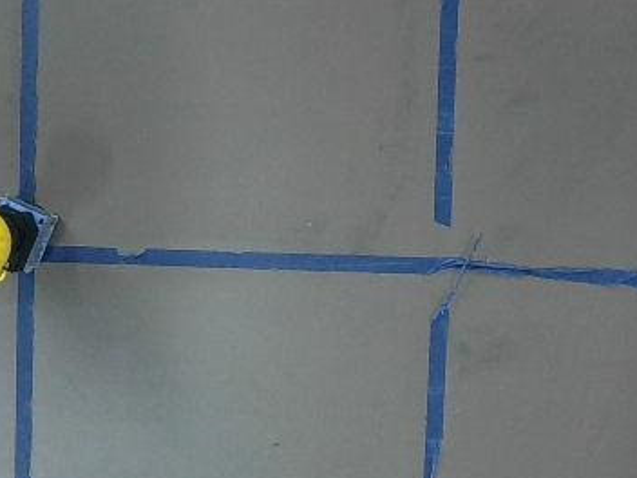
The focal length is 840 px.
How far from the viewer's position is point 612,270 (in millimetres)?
477

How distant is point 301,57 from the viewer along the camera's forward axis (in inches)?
18.71

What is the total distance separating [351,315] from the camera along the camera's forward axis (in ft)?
1.594

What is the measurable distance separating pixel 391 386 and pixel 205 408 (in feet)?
0.359

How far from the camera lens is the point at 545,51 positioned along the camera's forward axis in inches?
18.47

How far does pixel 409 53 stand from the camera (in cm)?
47.3

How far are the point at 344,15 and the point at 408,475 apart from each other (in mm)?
267

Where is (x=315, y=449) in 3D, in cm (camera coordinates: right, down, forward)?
(-0.2, 12.3, 49.3)

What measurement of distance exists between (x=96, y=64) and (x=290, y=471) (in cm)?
26.2

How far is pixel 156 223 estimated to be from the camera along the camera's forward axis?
487mm

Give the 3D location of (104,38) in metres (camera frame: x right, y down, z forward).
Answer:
(-0.123, -0.115, 0.479)

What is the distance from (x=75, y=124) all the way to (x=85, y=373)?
5.75 inches

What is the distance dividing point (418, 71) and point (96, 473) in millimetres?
301

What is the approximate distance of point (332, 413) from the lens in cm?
49.1

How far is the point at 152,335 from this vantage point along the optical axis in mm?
492

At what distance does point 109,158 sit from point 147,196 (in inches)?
1.22

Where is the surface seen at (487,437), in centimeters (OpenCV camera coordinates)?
(9.7, 11.4, 48.8)

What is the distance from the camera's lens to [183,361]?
49.2 cm
